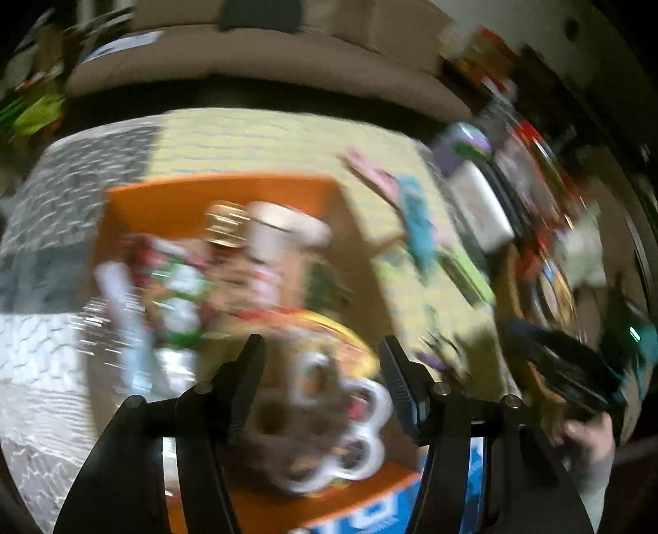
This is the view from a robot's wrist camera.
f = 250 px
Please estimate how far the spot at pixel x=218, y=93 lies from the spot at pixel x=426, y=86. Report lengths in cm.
93.6 cm
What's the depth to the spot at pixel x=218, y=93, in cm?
67.6 cm
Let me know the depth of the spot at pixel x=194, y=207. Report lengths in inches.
8.8 in
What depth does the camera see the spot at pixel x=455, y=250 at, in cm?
35.5 cm
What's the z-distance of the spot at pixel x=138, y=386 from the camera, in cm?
13.9 cm
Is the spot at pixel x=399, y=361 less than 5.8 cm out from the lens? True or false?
False
